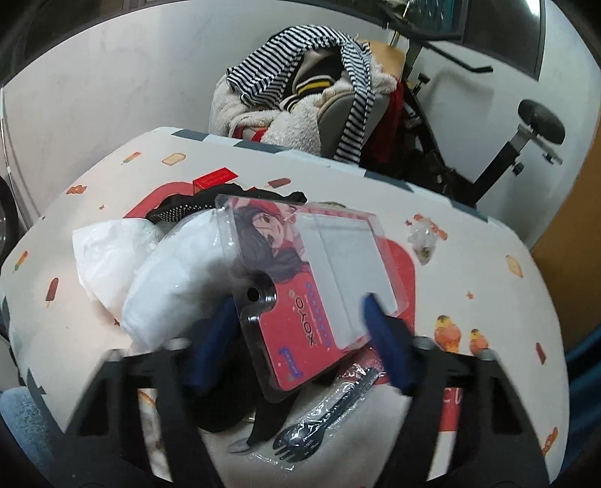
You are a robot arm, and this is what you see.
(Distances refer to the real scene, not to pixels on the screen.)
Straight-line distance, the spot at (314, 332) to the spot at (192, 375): 0.070 m.
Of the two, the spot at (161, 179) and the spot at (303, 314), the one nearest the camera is the spot at (303, 314).
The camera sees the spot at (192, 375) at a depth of 0.061 m.
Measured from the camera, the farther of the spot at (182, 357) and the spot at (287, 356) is the spot at (287, 356).
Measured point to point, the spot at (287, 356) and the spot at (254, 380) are 0.045 m apart.
